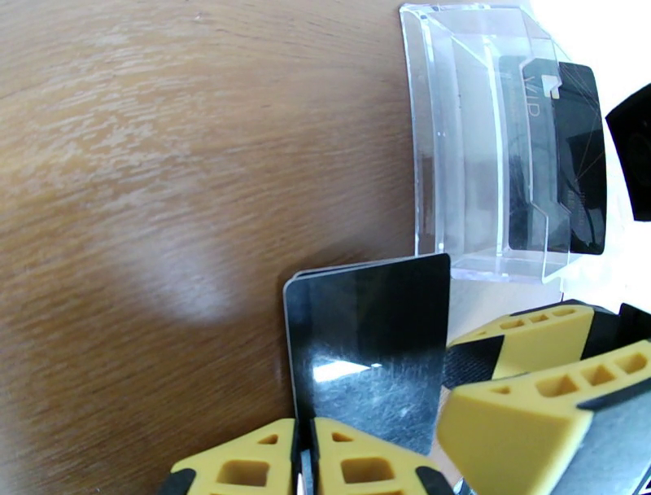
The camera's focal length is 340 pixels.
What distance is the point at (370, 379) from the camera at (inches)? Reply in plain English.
Close to 3.5 inches.
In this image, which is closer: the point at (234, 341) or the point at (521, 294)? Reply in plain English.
The point at (234, 341), by the look of it.
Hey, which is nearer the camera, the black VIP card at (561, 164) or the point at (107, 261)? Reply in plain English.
The point at (107, 261).
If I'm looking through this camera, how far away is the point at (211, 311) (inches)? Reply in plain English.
About 2.7 inches from the camera.
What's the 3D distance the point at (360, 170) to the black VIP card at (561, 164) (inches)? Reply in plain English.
It comes to 3.7 inches.
